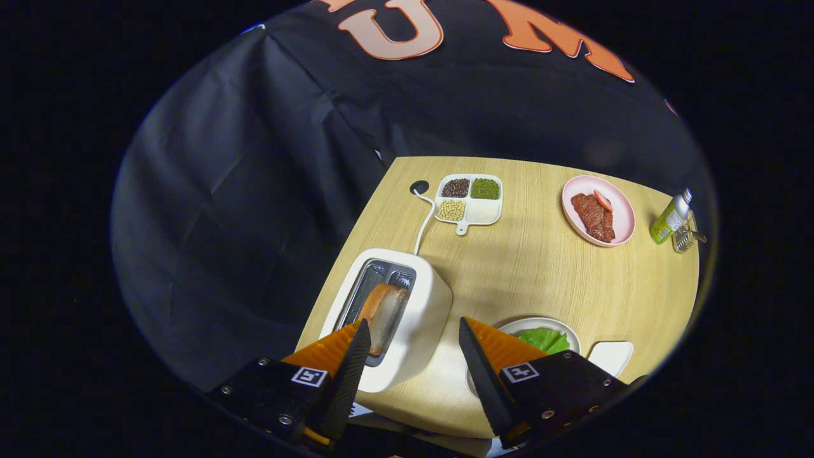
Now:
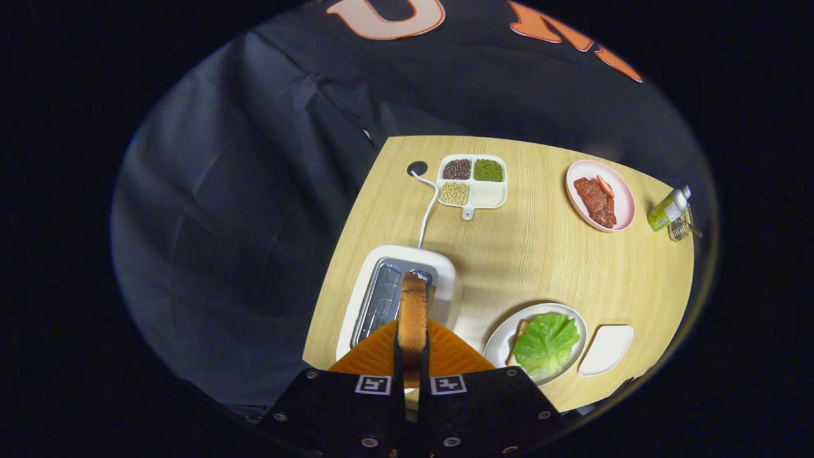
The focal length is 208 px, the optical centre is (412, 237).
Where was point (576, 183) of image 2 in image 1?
[573, 199]
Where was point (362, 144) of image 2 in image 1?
[373, 164]
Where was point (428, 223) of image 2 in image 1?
[424, 238]
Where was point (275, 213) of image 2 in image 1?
[284, 222]
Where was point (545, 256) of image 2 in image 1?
[538, 271]
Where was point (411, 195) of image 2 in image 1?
[411, 212]
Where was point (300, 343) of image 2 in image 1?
[292, 346]
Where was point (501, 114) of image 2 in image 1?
[502, 136]
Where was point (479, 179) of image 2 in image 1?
[476, 197]
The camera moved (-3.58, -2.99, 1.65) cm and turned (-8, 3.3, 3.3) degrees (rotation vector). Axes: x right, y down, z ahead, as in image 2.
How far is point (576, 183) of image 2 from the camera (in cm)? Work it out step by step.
Same point in image 1: (573, 199)
Lens distortion: too large to triangulate
Depth ~ 35.3 cm
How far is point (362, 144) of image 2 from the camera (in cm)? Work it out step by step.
Same point in image 1: (373, 164)
Lens distortion: too large to triangulate
Depth ~ 79.9 cm
